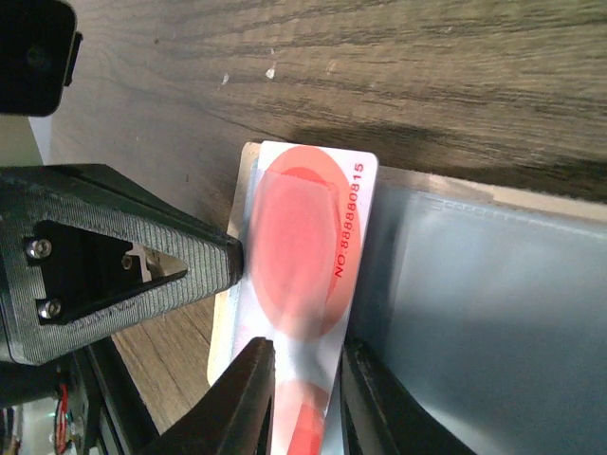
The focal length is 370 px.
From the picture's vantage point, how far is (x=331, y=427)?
94 millimetres

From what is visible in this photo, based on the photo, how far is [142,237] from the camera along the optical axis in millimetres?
119

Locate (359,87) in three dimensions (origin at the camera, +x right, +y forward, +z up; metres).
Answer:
(0.017, 0.105, 0.040)

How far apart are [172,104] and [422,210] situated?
0.541 feet

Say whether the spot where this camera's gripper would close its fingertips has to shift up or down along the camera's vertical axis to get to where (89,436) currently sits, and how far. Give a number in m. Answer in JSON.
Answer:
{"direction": "down", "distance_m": 0.135}

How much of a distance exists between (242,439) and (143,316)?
0.246 feet

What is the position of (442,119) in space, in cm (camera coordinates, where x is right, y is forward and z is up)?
(3.3, 8.7, 2.5)

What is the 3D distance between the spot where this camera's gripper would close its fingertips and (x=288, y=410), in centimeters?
1.8

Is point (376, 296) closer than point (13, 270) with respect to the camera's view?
Yes

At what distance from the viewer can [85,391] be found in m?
0.294

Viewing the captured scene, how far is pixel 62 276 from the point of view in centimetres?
12.7

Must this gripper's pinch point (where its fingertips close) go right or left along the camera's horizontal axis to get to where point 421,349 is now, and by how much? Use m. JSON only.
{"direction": "right", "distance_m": 0.026}

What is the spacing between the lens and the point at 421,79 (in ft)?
0.298

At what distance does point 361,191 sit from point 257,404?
52 millimetres

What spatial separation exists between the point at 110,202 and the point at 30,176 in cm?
2.5

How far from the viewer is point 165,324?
0.674 feet

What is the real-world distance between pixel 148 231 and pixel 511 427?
10.9cm

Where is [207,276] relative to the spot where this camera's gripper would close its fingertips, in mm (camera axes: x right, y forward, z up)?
(-33, 27, 18)

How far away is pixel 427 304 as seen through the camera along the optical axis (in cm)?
8.4

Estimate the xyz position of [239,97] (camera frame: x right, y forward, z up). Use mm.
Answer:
(-26, 152, 54)

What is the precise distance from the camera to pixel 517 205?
0.243ft

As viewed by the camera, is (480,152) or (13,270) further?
(13,270)

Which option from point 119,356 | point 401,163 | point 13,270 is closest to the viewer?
point 401,163

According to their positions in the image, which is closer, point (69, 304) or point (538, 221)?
point (538, 221)

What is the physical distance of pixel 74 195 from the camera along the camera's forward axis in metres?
0.115

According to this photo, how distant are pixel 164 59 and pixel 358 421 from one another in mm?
212

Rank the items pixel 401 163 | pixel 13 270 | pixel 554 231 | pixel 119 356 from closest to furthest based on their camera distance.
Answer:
pixel 554 231
pixel 401 163
pixel 13 270
pixel 119 356
